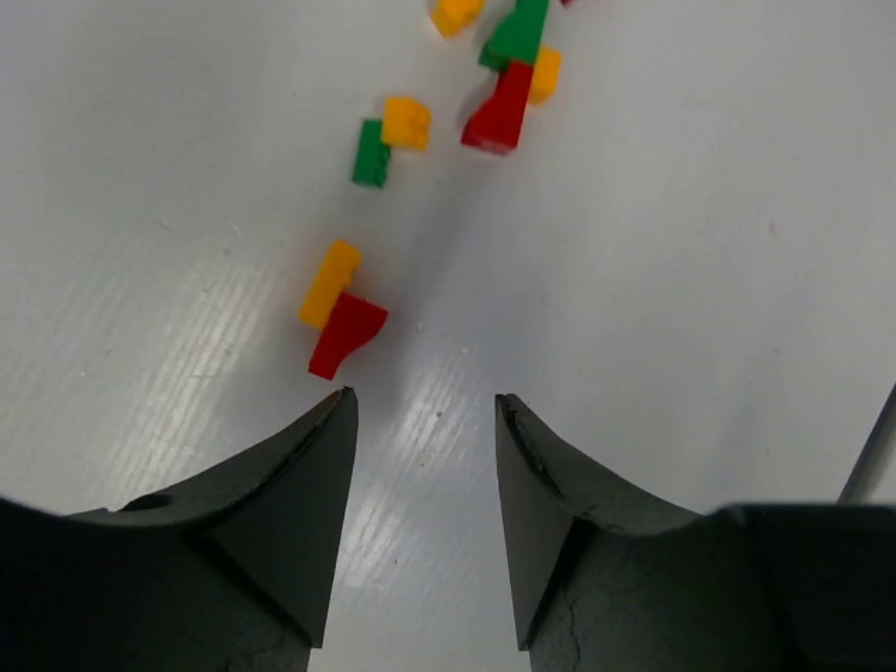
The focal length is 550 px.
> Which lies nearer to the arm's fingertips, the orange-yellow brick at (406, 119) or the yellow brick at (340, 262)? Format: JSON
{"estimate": "yellow brick"}
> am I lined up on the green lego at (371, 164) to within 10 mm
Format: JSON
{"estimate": false}
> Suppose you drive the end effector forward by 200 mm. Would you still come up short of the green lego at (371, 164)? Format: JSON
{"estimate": false}
